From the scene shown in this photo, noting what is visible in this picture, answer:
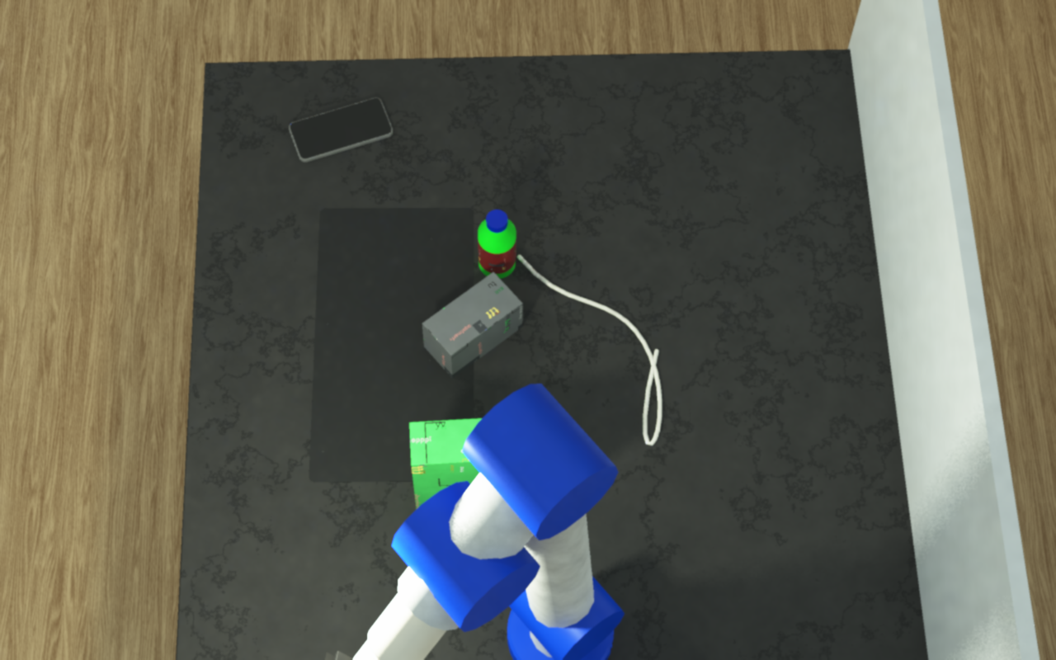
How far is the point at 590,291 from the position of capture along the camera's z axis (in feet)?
9.05

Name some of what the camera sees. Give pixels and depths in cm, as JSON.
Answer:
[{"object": "box", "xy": [473, 324], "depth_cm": 264.8}]

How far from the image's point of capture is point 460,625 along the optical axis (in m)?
1.95

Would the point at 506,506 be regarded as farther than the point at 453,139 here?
No

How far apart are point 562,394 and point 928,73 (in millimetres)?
667

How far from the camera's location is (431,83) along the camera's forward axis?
2.91 meters

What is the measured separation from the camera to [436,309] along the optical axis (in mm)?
2742

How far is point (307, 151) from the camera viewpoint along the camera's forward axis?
9.341 feet

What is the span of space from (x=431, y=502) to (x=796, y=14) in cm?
209.8

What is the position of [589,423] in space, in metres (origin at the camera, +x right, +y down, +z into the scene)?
(0.085, 0.130, 2.667)

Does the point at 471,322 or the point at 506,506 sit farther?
the point at 471,322

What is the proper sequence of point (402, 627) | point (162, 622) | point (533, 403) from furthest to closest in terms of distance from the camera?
point (162, 622) > point (402, 627) > point (533, 403)

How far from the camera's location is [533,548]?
6.728 feet

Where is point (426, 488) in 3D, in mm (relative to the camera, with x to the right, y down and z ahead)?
(-132, 206, 2491)

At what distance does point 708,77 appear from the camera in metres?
2.92

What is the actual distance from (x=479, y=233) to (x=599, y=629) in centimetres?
61.6

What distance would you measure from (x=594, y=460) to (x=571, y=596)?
0.41m

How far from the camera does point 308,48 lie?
12.303ft
